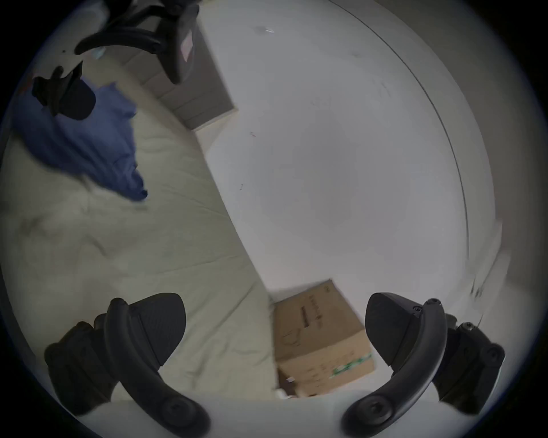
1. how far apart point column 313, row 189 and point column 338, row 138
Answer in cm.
44.8
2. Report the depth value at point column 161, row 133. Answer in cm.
53.3
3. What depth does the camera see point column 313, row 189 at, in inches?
43.1
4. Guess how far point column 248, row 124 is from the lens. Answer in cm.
105.6
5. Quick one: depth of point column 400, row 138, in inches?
40.5
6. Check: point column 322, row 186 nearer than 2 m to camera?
Yes.
